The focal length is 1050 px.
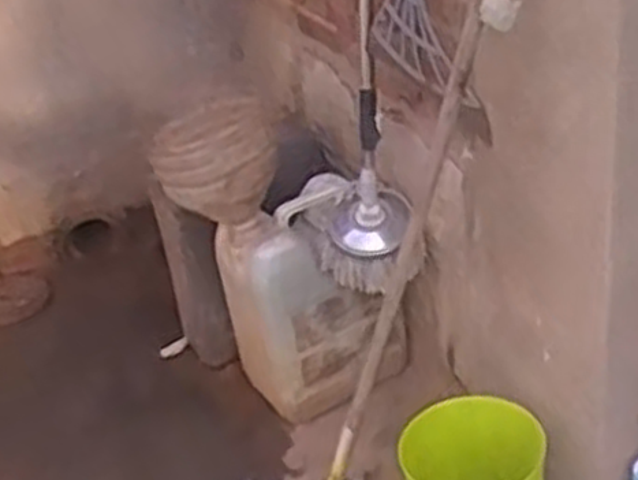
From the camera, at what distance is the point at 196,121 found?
75.04 inches

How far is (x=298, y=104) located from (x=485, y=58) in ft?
3.034

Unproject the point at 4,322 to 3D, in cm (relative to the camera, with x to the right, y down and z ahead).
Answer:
(-74.1, 19.2, 259.2)

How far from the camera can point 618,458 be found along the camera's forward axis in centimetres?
153.5

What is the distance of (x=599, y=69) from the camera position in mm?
1259

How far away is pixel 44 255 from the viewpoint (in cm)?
273.7

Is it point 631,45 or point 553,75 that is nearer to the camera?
point 631,45

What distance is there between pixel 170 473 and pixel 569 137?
43.60 inches

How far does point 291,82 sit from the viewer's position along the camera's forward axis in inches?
93.56

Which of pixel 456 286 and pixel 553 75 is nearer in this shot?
pixel 553 75

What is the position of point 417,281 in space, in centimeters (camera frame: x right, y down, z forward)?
(18.6, 7.7, 197.1)

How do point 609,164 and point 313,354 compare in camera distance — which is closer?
point 609,164

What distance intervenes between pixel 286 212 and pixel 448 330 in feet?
1.243

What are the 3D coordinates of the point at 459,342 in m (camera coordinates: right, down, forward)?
(0.254, 0.184, 1.877)

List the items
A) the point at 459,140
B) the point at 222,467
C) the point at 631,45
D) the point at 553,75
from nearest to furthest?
the point at 631,45 → the point at 553,75 → the point at 459,140 → the point at 222,467

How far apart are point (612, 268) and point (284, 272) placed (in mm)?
743

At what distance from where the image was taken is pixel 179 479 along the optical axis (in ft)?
6.795

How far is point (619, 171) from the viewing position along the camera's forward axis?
1305 millimetres

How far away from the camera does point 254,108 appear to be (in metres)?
1.812

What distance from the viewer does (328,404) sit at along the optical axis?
206.1 centimetres

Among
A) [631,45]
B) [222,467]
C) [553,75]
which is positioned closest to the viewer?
[631,45]

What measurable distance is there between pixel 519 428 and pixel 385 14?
71.5 centimetres

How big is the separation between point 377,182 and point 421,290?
236 mm
